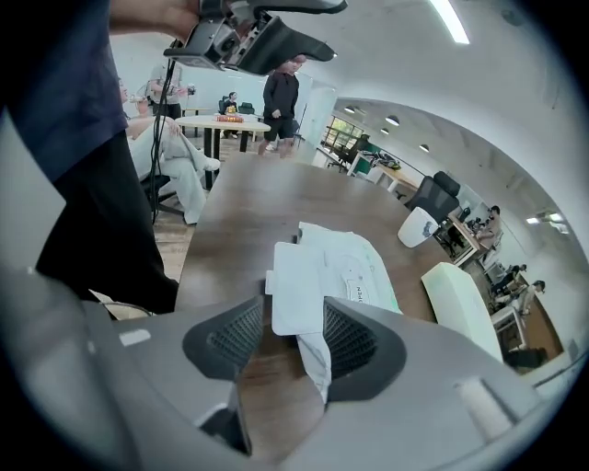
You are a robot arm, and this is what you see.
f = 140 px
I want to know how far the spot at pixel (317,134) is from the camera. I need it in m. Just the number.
4.846
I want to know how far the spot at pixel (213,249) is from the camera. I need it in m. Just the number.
0.167
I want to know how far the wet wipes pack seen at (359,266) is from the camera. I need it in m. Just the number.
0.165
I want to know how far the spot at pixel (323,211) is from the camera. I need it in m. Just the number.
0.310
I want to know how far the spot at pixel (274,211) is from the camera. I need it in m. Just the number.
0.259
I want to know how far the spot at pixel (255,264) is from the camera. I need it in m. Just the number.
0.172
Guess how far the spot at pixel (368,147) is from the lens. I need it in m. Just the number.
2.912
